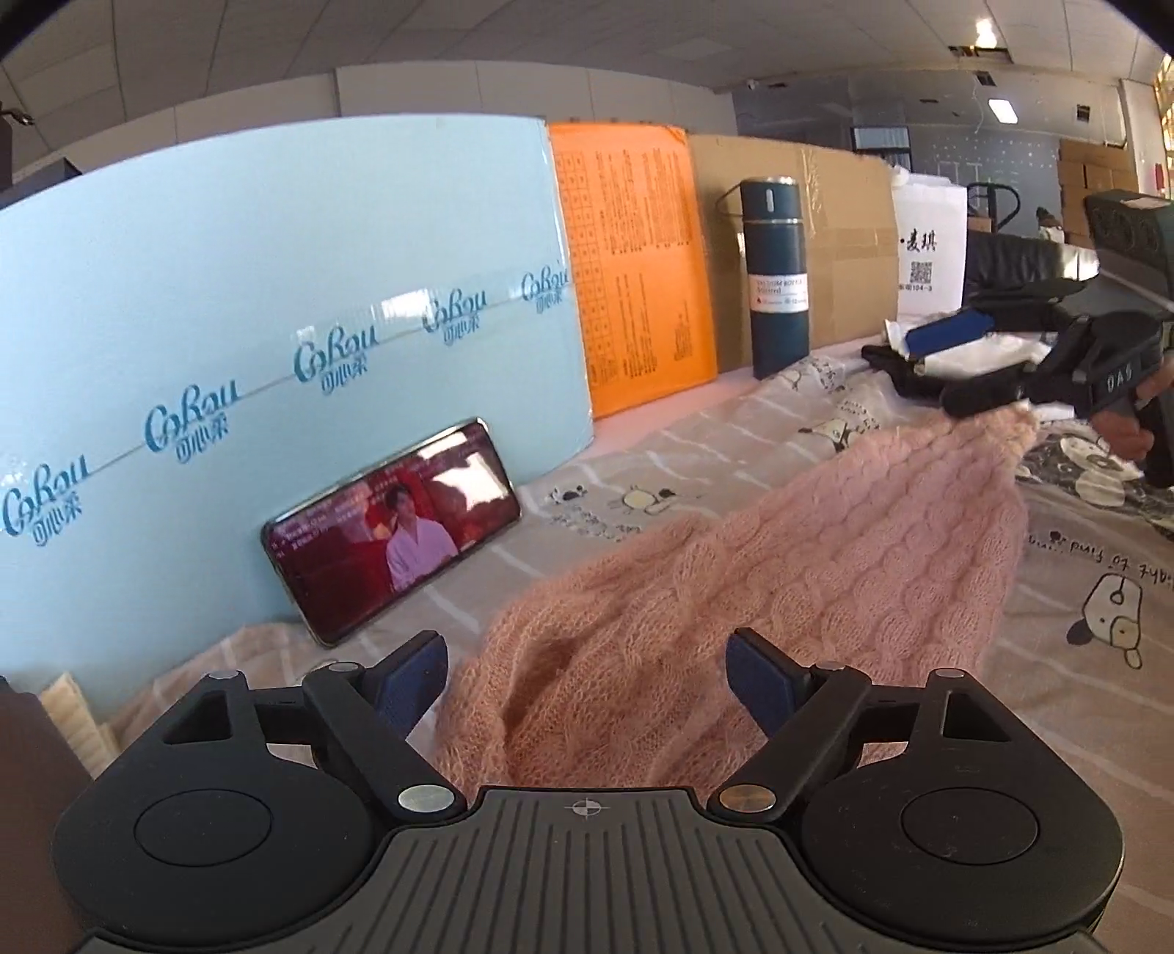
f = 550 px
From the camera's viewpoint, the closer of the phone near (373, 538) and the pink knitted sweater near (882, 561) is the pink knitted sweater.
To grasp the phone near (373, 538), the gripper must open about 7.3 cm.
